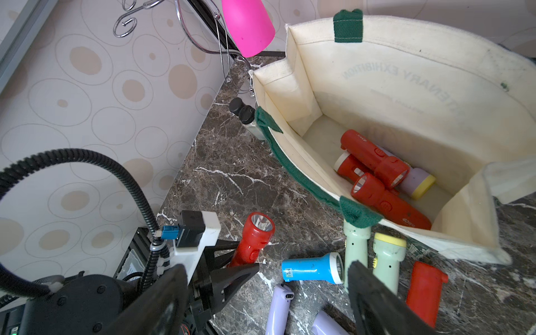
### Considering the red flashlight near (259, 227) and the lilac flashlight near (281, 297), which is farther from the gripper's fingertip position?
The lilac flashlight.

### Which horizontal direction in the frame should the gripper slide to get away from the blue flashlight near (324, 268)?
Left.

